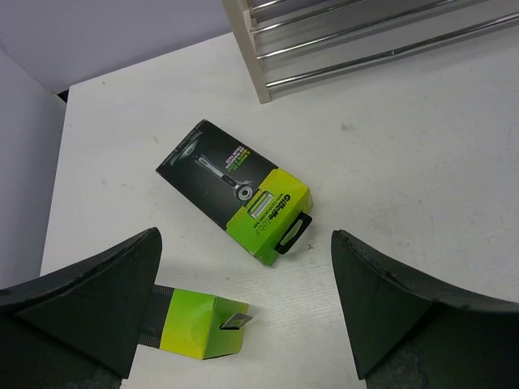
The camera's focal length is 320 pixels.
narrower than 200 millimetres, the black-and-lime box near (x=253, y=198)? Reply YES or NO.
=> YES.
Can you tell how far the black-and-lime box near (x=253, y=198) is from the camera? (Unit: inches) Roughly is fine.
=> Maybe 14 inches.
